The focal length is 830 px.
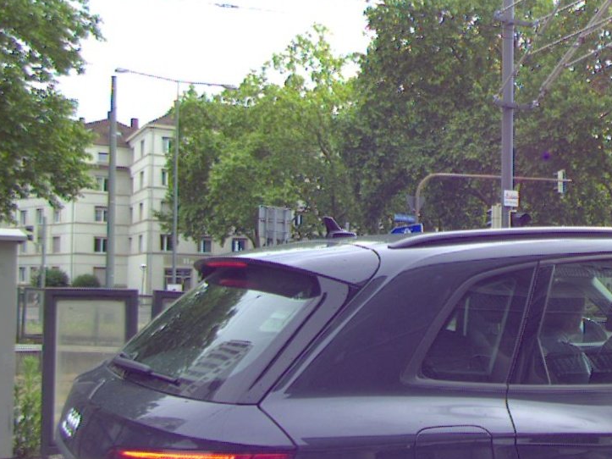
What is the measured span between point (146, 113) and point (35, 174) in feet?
166

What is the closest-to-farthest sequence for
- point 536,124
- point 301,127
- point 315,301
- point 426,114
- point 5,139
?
point 315,301
point 5,139
point 536,124
point 426,114
point 301,127

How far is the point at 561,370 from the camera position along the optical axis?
3.45 metres

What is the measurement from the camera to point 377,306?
222 centimetres

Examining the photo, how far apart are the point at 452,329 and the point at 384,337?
1.09 ft

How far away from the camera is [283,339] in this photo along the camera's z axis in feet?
7.05

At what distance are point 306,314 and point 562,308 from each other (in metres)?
1.76

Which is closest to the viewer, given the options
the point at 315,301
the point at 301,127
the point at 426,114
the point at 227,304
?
the point at 315,301

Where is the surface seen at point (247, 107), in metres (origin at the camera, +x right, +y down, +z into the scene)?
(-4.13, -8.83, 65.28)

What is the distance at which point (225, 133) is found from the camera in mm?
64819

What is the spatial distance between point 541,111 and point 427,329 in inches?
1432

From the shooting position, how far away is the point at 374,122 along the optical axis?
45.6m

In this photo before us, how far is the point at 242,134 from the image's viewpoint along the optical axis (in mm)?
56409

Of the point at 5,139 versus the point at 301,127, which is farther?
the point at 301,127

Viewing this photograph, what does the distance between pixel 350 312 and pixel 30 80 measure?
129 ft

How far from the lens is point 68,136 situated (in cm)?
3662

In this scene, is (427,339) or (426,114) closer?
(427,339)

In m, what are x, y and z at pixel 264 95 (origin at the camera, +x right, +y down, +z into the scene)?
(-2.43, -8.23, 55.00)

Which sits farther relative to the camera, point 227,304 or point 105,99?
point 105,99

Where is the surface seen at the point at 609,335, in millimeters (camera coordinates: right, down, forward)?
(1123, 375, 2943)

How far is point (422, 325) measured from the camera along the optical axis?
86.8 inches

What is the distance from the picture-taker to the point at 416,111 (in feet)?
152

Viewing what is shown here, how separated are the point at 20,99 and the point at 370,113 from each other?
18.7 metres
